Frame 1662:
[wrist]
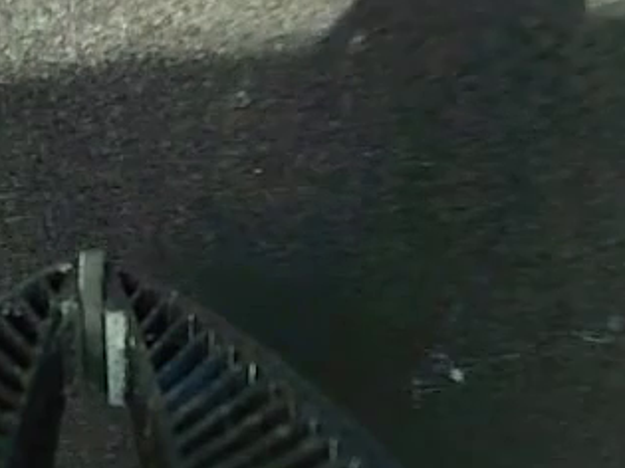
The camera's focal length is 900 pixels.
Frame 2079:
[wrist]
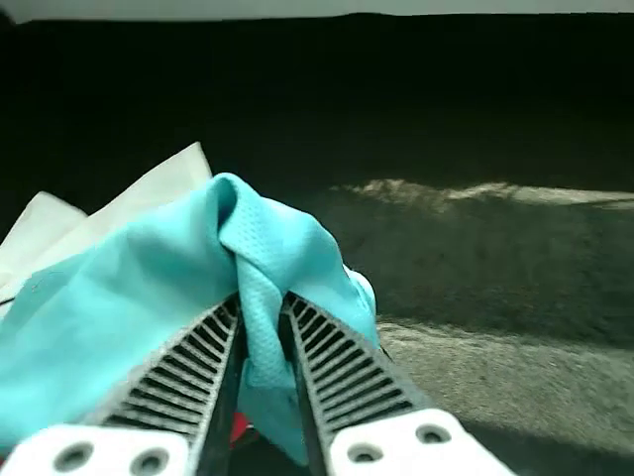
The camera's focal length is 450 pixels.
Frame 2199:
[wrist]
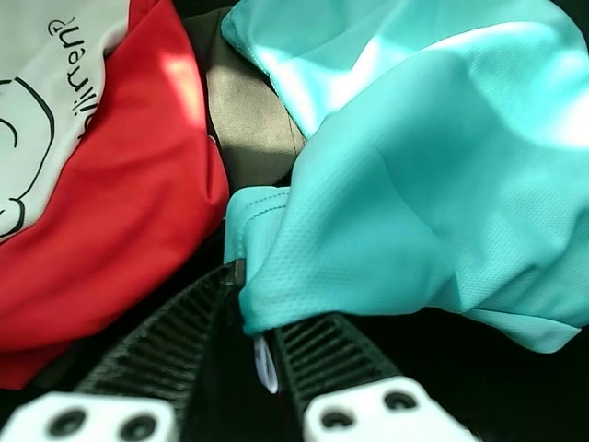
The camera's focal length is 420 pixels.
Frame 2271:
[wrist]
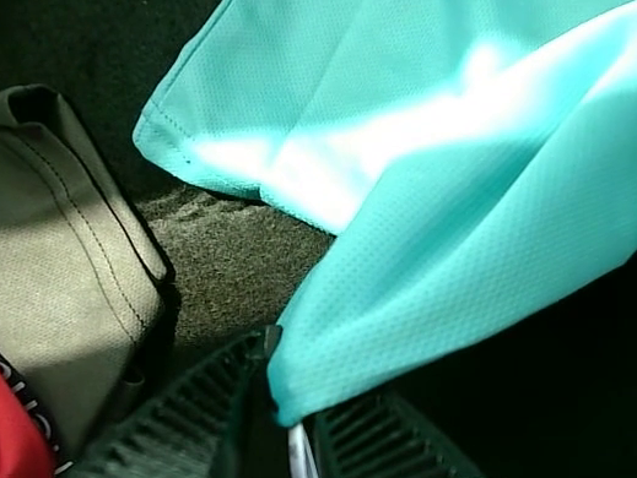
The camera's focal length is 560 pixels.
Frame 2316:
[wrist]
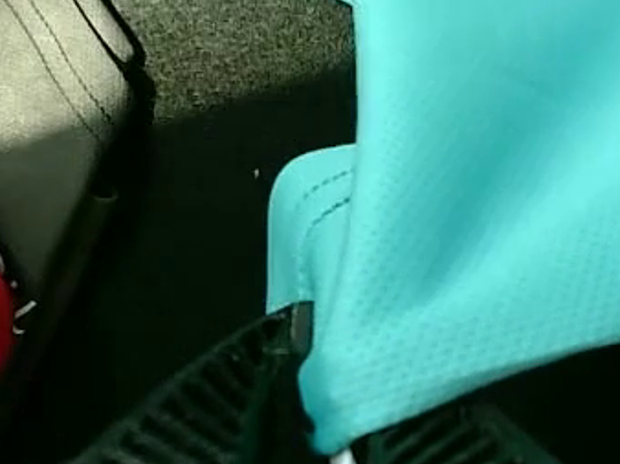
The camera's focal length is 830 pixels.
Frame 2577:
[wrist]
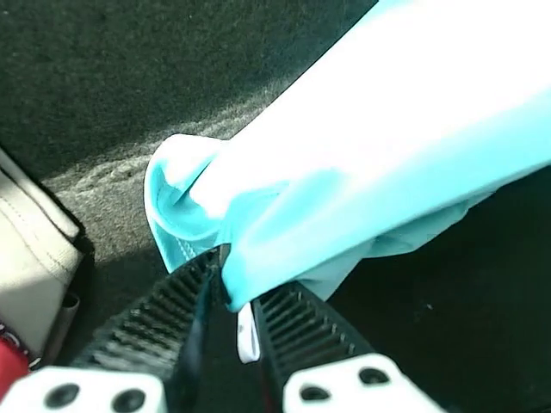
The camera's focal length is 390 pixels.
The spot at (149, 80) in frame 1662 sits fifteen centimetres from the camera.
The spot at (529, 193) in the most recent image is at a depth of twenty centimetres.
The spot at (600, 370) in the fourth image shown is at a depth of twenty centimetres.
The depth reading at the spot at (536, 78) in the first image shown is seventeen centimetres.
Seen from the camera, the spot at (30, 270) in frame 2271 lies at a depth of twenty-one centimetres.
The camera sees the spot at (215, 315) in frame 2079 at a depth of twelve centimetres.
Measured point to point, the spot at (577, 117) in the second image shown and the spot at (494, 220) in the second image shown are twelve centimetres apart.
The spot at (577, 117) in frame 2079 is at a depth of thirty-seven centimetres.
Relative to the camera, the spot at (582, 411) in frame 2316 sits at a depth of twenty-five centimetres.
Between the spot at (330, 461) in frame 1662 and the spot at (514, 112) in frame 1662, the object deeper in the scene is the spot at (514, 112) in frame 1662.
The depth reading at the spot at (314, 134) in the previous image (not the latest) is twenty-five centimetres.
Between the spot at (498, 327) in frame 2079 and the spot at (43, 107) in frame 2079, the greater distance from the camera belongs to the spot at (43, 107) in frame 2079.
